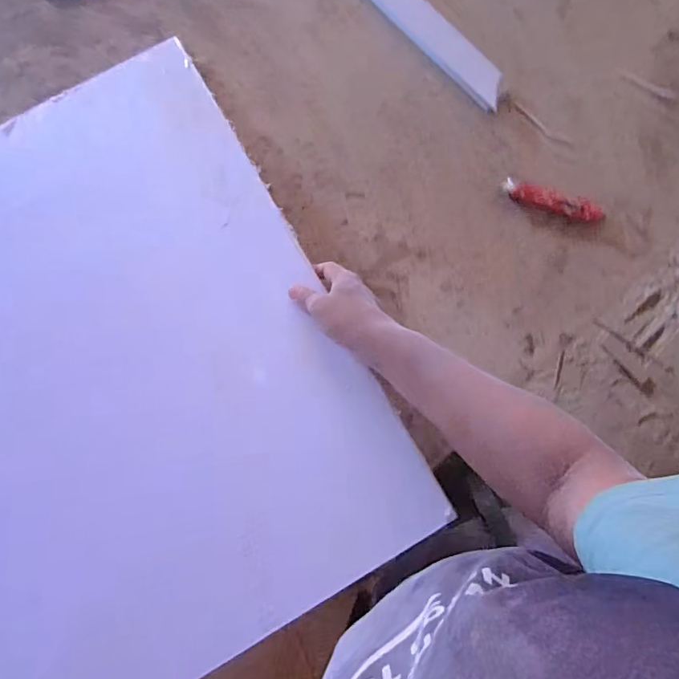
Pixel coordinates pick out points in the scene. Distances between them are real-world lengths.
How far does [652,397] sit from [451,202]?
3.543ft

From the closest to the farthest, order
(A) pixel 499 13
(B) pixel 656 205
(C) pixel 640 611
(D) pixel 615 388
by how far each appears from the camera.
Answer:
(C) pixel 640 611 < (B) pixel 656 205 < (A) pixel 499 13 < (D) pixel 615 388

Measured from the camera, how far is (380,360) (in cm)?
48.4

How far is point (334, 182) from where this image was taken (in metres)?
0.684

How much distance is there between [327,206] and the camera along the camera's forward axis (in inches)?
26.66

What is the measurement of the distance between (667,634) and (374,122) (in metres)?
0.685

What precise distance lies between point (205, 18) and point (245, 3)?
6.8 centimetres

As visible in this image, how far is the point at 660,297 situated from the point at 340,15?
1.247 meters

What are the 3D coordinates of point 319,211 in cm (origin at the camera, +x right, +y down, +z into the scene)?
(-2.4, -18.2, 67.5)

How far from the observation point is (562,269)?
633mm

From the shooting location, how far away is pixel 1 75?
0.762 m

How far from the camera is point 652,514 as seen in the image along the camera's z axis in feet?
0.838

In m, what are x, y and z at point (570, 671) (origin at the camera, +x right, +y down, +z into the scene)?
(0.095, 0.135, 0.190)

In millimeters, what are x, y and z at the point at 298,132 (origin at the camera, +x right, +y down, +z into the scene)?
(-56, -307, 707)

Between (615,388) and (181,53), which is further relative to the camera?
(615,388)

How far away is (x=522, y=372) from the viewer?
62.3 centimetres

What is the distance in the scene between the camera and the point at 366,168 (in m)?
0.685

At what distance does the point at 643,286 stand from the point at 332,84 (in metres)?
1.174

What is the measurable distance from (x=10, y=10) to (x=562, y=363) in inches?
56.48

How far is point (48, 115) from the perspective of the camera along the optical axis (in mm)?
696

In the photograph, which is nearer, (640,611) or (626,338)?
(640,611)

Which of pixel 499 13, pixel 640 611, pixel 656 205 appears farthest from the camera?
pixel 499 13
